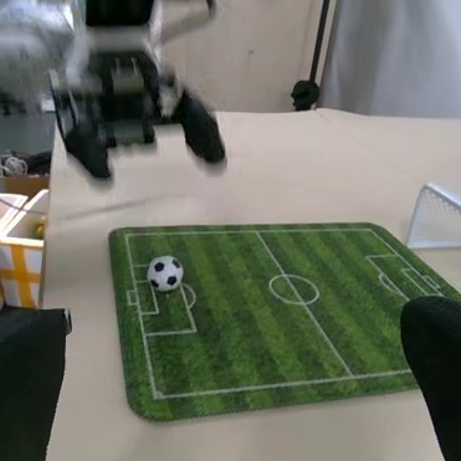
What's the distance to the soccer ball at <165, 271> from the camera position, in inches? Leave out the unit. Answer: 12.3
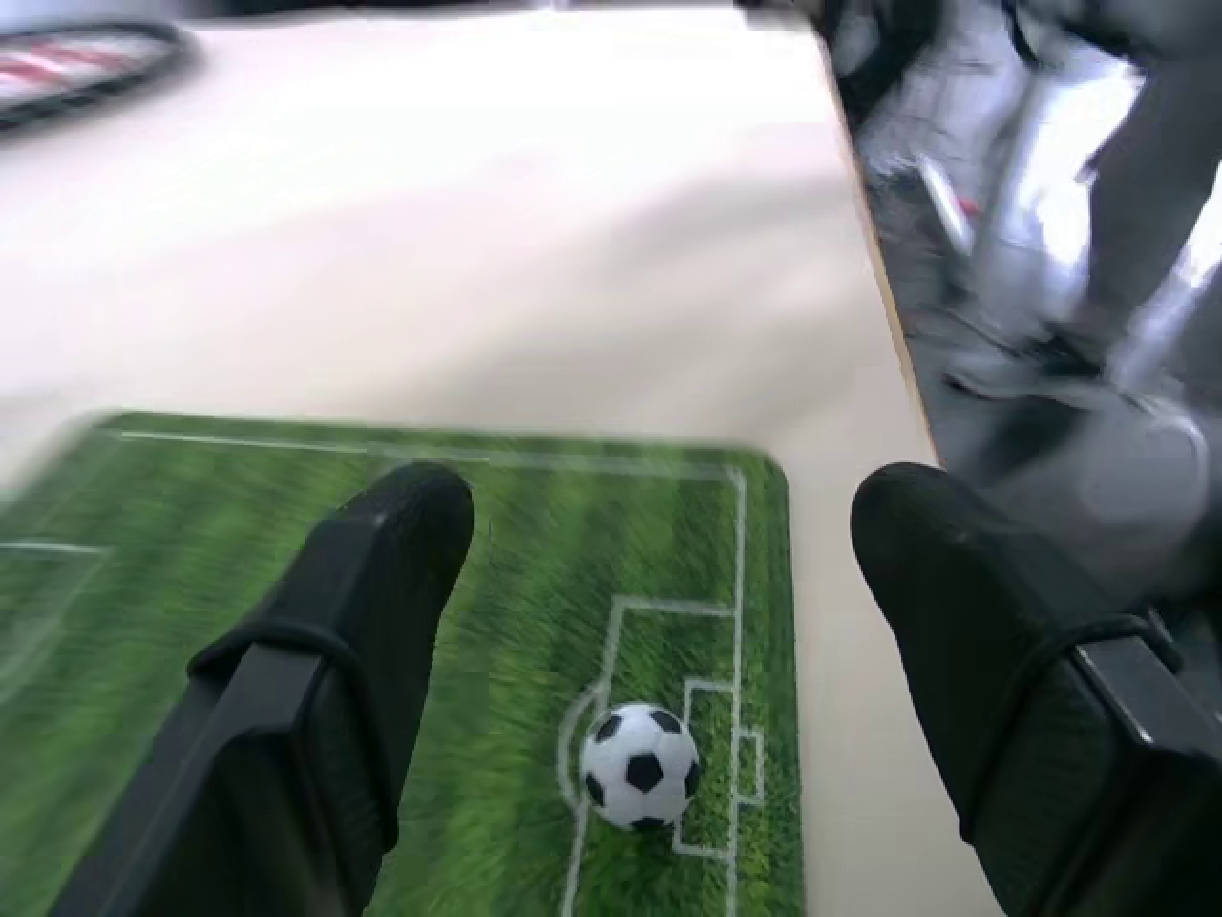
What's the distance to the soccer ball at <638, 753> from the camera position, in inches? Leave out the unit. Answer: 5.5
